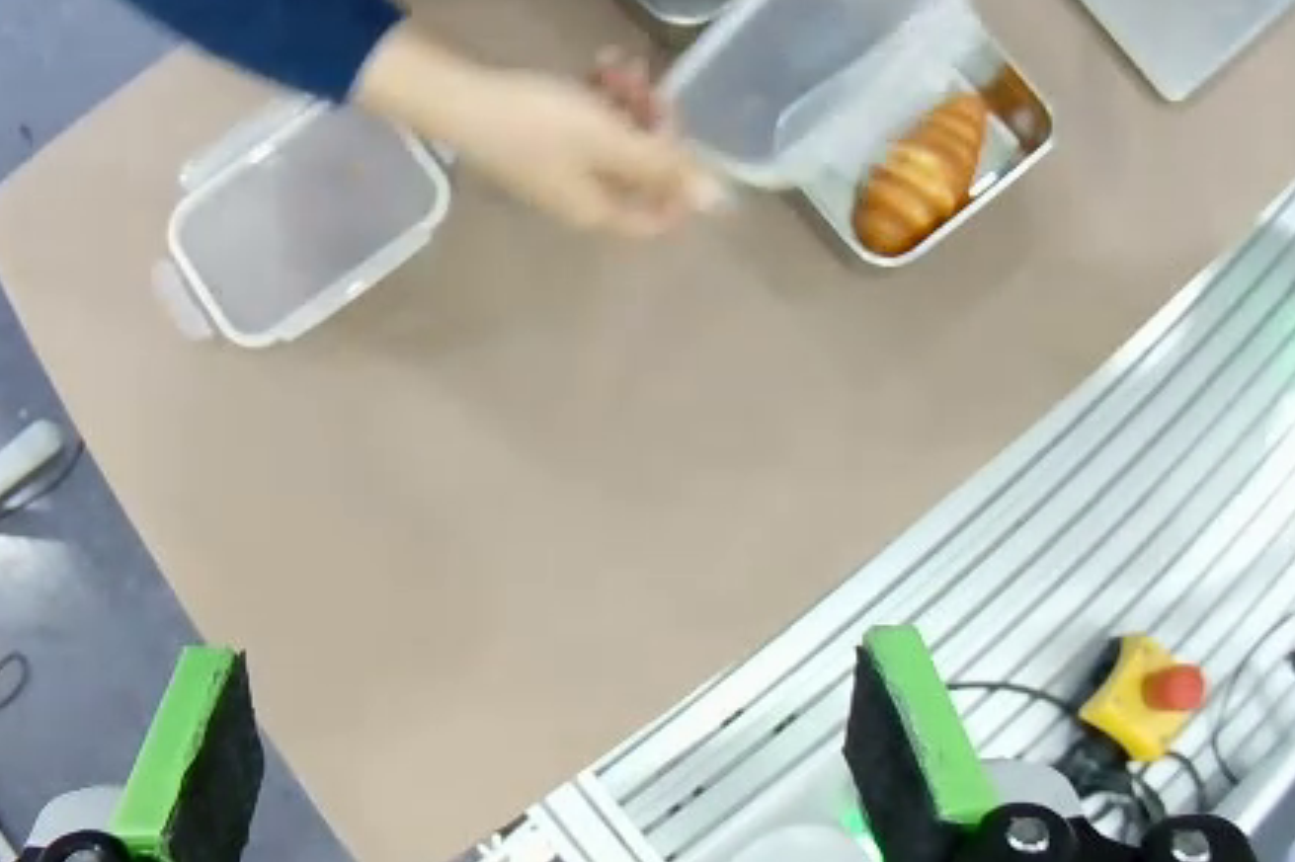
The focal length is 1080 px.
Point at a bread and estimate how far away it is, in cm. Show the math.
Location: (914, 191)
Edges: (894, 145), (959, 210)
Apparent size = sqrt((959 - 894)^2 + (210 - 145)^2) = 92 px
Actual size: about 6.2 cm
Depth = focal length * actual size / apparent size = 1080 * 6.2 / 92 = 72.8 cm
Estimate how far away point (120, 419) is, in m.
0.714
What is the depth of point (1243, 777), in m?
0.756
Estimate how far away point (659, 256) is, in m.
0.722
